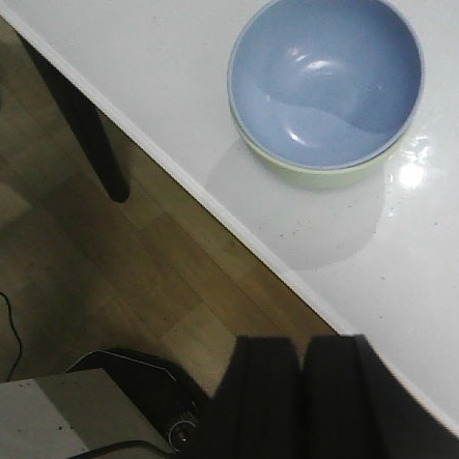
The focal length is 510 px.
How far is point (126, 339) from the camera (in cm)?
107.7
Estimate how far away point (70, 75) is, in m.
0.45
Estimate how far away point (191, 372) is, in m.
1.05
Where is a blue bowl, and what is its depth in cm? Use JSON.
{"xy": [326, 72], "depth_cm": 40.8}
